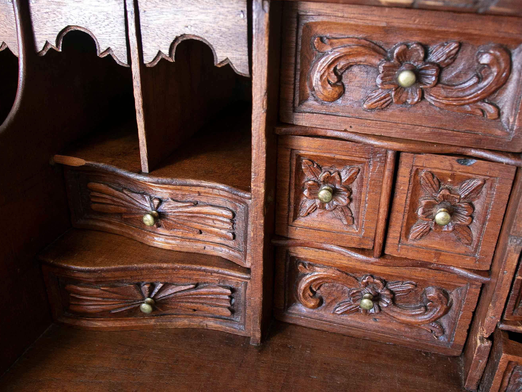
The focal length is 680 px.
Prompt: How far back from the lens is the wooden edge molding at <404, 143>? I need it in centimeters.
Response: The range from the camera to the wooden edge molding at <404, 143> is 63 cm.

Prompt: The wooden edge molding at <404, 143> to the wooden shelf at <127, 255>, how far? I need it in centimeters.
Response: The 3D distance between the wooden edge molding at <404, 143> and the wooden shelf at <127, 255> comes to 32 cm.

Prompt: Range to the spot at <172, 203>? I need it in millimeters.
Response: The spot at <172, 203> has a depth from the camera of 728 mm.

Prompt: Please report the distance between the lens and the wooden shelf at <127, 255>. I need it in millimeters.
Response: The camera sees the wooden shelf at <127, 255> at a depth of 746 mm.

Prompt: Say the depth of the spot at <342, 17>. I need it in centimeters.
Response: From the viewpoint of this photo, the spot at <342, 17> is 61 cm away.

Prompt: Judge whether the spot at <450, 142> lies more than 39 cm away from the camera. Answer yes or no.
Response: yes

